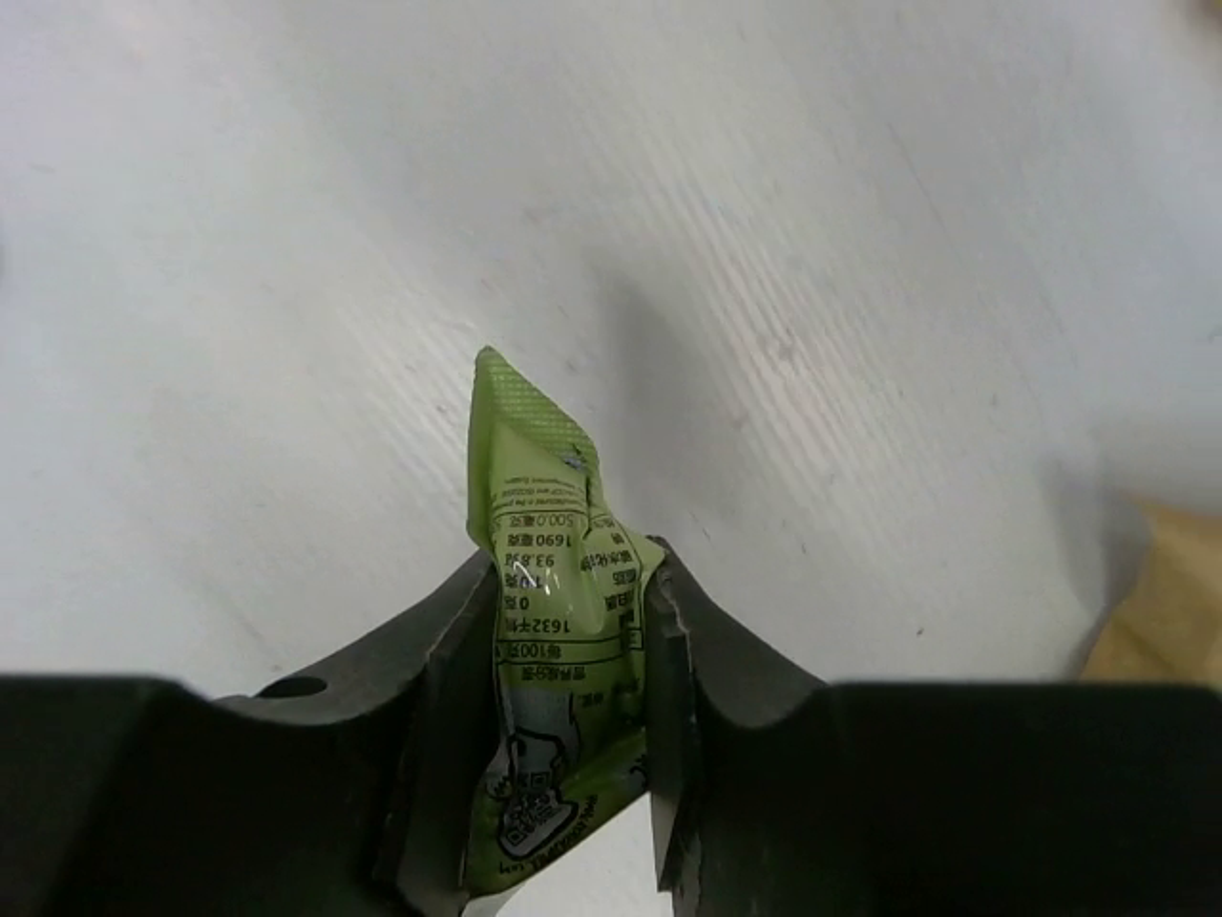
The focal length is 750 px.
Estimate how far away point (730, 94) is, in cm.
19.0
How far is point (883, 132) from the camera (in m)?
0.191
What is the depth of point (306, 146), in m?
0.199
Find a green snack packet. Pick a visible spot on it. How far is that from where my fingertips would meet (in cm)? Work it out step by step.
Where the fingertips would meet: at (579, 553), depth ≈ 14.9 cm
Green snack packet: at (575, 572), depth ≈ 11.9 cm
Ahead = object depth - fingertip depth = 11.9 - 14.9 = -3.0 cm
Right of the fingertips ≈ 0.1 cm
Down from the fingertips ≈ 0.0 cm
Distance = sqrt(ahead^2 + right^2 + down^2) = sqrt((-3.0)^2 + 0.1^2 + 0.0^2) = 3.0 cm
